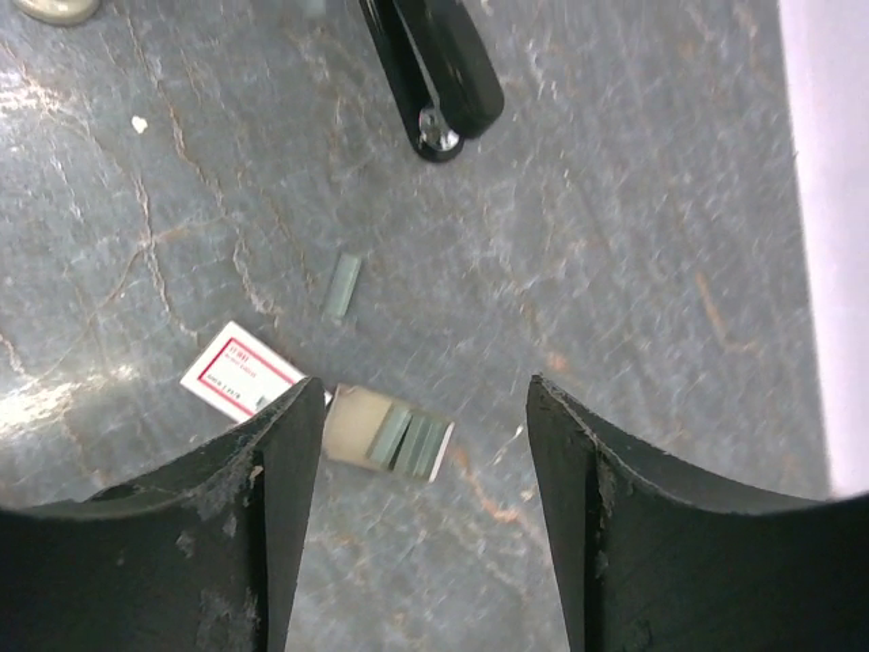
Input: If we only count the gripper's forward direction, how far is the loose strip near <342, 285> from the fingertips in cm? Return JSON.
Output: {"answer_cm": 13.2}
Input: Must the jaws be moved left so they line up with the loose strip near <342, 285>? Return JSON.
Output: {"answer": true}
